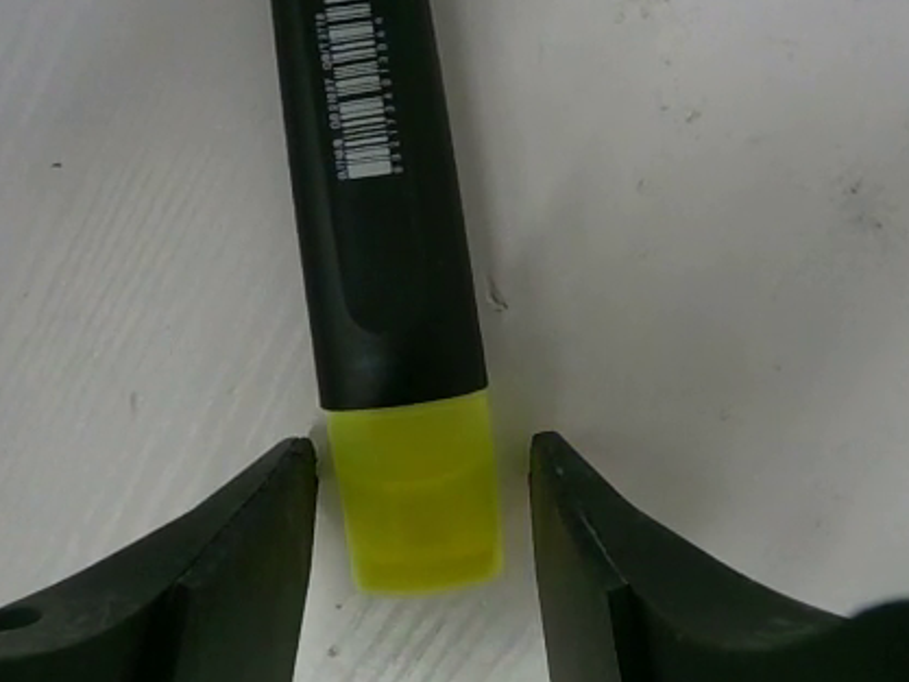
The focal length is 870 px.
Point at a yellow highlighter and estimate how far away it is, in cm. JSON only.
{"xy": [384, 245], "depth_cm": 13.1}
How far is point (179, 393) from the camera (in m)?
0.15
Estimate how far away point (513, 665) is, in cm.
15.8
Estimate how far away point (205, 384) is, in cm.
14.9
